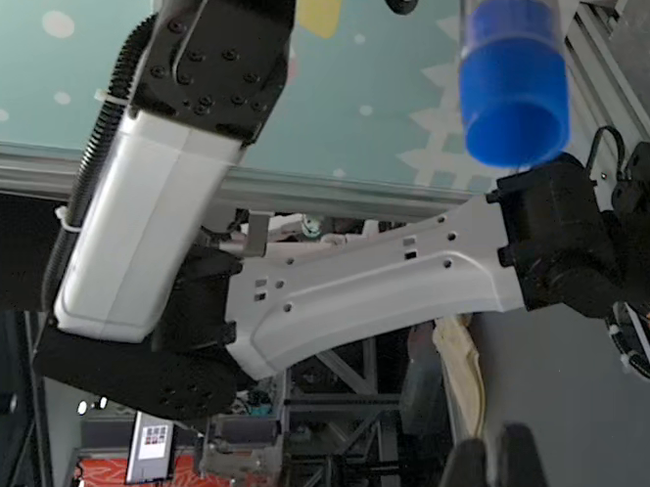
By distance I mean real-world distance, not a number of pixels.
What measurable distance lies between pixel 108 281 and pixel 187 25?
15.6cm

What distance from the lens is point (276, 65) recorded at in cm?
29.4

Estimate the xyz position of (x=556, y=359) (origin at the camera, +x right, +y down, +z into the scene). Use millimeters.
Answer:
(242, 113, 677)

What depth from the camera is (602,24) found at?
0.622 metres

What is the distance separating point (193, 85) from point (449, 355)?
0.717 metres

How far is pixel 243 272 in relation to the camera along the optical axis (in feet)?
1.548

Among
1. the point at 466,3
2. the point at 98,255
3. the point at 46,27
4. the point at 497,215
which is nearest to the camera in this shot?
the point at 466,3

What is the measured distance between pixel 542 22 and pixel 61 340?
0.385 m

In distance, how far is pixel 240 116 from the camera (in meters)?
0.310

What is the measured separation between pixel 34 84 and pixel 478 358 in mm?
600

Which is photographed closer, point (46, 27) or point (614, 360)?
point (614, 360)

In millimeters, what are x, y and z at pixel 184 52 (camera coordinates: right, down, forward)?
(-56, -75, 286)

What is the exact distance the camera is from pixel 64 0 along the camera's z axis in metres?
0.675

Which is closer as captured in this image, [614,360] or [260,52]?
[260,52]

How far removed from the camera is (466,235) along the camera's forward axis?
42.9 centimetres

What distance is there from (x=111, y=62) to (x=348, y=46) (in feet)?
0.776

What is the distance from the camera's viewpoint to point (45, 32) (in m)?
0.700

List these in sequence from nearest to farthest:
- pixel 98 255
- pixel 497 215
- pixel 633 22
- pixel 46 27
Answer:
pixel 98 255 → pixel 497 215 → pixel 633 22 → pixel 46 27

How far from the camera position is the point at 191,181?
1.109 feet

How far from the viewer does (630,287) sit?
1.401ft

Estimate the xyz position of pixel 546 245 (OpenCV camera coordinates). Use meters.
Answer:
(0.140, 0.002, 0.402)

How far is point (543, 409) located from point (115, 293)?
47.9 cm

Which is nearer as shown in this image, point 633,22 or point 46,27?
point 633,22
